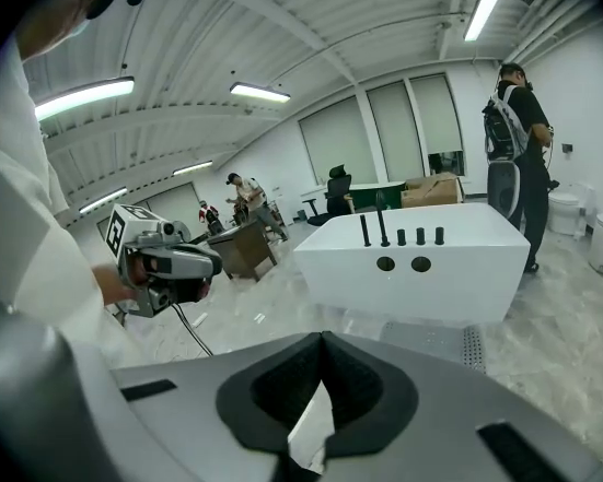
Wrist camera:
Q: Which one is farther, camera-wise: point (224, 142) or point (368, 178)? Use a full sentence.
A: Checking point (224, 142) against point (368, 178), the farther from the camera turns out to be point (224, 142).
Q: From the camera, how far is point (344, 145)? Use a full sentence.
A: From where the picture was taken, point (344, 145) is about 11.2 ft away.
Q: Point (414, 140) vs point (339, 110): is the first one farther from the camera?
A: No.
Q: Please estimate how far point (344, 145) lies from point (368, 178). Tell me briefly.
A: Straight-line distance, point (344, 145) to point (368, 178): 3.0 ft.
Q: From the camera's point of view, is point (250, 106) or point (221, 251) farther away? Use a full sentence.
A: For point (221, 251) versus point (250, 106), the deeper object is point (250, 106).
